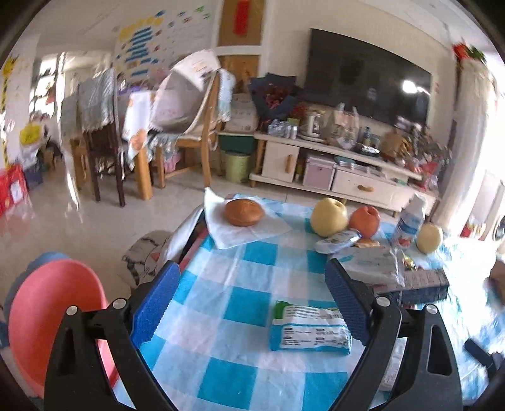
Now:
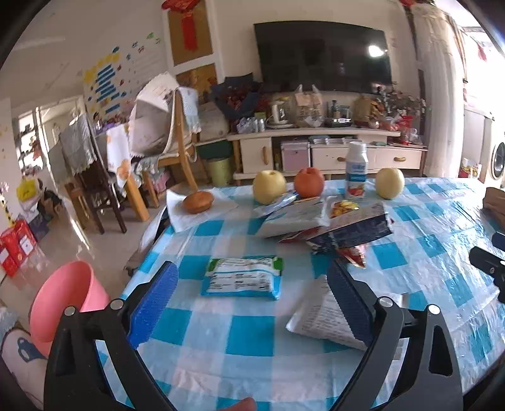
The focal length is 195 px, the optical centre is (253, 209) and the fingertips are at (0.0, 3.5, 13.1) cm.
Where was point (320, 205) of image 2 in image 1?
[392, 258]
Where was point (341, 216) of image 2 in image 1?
[406, 273]
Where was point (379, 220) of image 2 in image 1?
[443, 288]
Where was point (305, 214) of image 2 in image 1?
[378, 265]
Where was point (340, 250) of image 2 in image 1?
[401, 308]
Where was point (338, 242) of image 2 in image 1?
[403, 300]
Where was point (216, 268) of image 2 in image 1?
[289, 318]
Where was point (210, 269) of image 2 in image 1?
[277, 316]
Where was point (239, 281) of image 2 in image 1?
[320, 338]
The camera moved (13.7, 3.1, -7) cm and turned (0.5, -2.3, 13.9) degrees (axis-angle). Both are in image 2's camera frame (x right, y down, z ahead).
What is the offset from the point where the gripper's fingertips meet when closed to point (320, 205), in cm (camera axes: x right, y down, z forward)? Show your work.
In image 1: (392, 258)
Lens distortion: too large to triangulate
Depth ≈ 31.4 cm
Right of the camera ≈ 11.2 cm
Down from the camera ≈ -0.7 cm
From the fingertips = (right, down, depth) − fingertips = (11.2, -0.7, 31.4) − (0.0, 3.5, 13.1) = (11.2, -4.2, 18.3) cm
Between the fingers? no
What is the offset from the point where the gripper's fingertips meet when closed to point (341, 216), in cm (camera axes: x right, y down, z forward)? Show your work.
In image 1: (406, 273)
Lens distortion: too large to triangulate
Depth ≈ 29.2 cm
Right of the camera ≈ 14.1 cm
Down from the camera ≈ 1.1 cm
From the fingertips = (right, down, depth) − fingertips = (14.1, 1.1, 29.2) − (0.0, 3.5, 13.1) = (14.1, -2.4, 16.1) cm
Between the fingers? no
